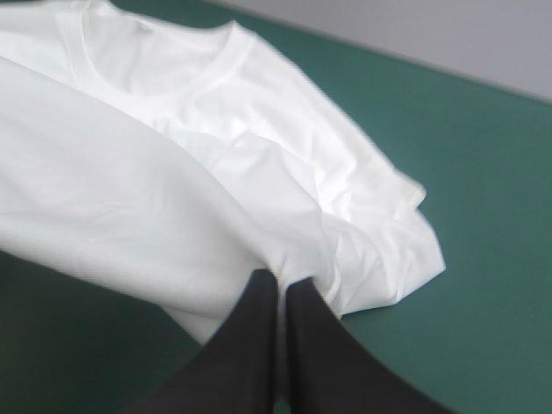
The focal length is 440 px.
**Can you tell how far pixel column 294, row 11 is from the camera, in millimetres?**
Around 440 millimetres.

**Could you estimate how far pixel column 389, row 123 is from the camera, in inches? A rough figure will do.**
15 inches.

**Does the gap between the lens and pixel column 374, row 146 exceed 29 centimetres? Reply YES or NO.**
YES

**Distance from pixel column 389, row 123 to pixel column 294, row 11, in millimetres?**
The distance is about 162 millimetres.

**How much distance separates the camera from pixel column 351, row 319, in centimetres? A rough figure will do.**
Its depth is about 32 centimetres.

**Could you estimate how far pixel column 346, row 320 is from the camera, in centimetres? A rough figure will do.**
It's roughly 32 centimetres from the lens.

